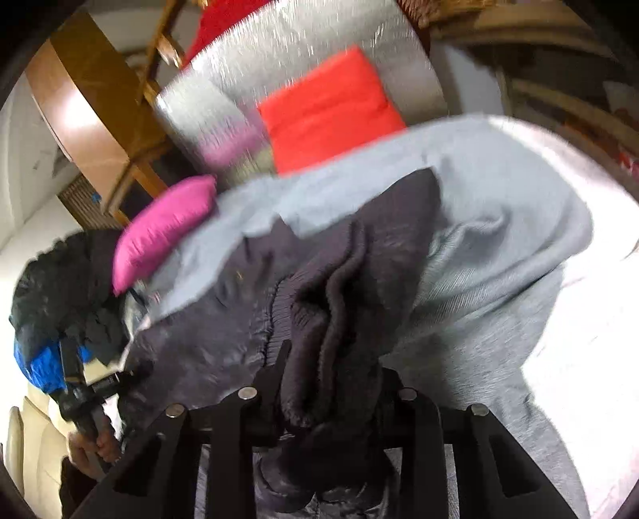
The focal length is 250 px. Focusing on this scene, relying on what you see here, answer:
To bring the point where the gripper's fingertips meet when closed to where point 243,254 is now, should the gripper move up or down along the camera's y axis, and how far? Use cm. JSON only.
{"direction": "up", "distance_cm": 8.1}

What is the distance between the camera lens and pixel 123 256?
51.6 centimetres

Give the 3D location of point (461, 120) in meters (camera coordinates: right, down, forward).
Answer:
(0.290, -0.339, 0.373)

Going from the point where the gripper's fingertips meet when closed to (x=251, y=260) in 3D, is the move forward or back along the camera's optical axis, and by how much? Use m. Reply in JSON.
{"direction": "forward", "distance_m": 0.230}

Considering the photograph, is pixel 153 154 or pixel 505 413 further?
pixel 153 154

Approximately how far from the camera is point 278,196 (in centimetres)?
55.8

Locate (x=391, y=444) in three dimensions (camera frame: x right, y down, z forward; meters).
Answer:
(0.022, 0.053, 0.064)

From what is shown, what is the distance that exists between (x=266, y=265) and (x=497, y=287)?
0.28 m

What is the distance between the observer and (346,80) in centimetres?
53.4

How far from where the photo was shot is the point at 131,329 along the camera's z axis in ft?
2.00

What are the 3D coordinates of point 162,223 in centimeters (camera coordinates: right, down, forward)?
(-41.0, -14.7, 51.5)

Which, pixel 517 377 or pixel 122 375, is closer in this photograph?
pixel 517 377

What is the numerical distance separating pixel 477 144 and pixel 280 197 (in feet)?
1.43

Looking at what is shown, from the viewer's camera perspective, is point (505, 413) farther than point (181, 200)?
No

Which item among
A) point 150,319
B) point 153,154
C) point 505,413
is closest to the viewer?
point 505,413

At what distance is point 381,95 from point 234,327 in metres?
0.68

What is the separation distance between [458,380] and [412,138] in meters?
0.46

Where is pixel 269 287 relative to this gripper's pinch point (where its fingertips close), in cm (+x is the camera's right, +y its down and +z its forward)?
(-6.9, -2.9, 17.1)

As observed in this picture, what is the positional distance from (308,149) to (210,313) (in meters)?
0.51

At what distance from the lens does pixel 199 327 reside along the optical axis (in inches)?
13.05

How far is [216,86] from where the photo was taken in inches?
24.47

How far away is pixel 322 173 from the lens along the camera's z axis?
519mm

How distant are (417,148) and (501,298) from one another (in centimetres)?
35.9

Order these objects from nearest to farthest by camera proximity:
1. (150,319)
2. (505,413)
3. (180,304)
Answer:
(505,413)
(180,304)
(150,319)

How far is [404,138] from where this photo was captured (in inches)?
16.98

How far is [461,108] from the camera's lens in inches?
23.75

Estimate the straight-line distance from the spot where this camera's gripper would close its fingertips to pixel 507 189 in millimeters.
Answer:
250
